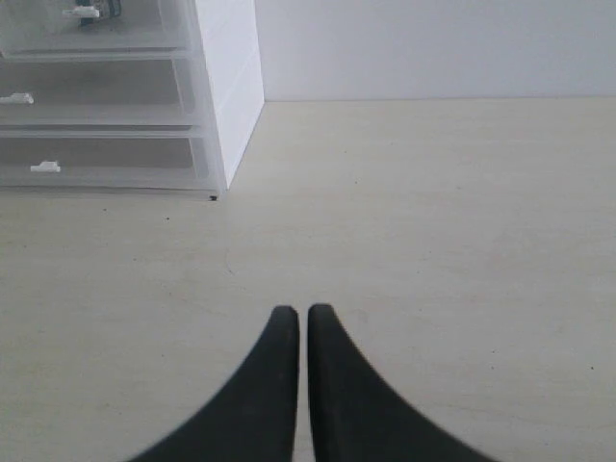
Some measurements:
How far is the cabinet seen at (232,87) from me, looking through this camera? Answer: ~0.503 meters.
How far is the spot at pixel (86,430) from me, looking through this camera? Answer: ~0.285 meters.
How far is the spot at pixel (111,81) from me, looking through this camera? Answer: ~0.435 meters.
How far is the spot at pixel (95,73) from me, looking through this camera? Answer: ~0.430 meters.
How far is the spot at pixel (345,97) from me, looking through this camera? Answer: ~0.664 meters.
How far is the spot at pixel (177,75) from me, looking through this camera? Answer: ~0.421 meters.
